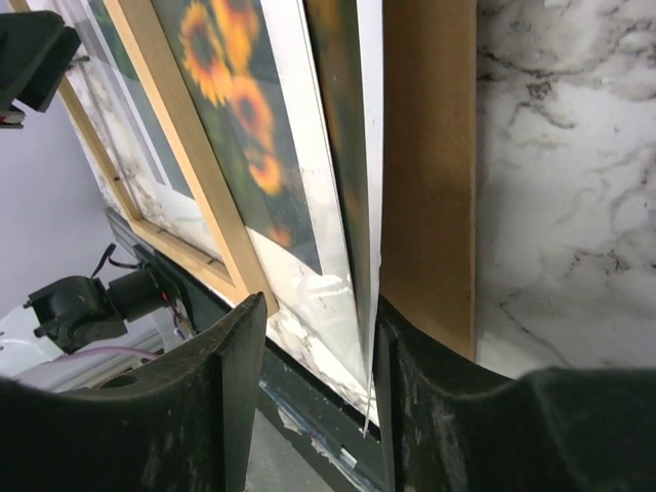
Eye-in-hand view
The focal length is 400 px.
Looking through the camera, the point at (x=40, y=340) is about 456 millimeters away.
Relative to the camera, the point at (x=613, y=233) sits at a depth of 95 millimeters.
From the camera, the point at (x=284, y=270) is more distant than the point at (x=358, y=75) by 122 millimeters.
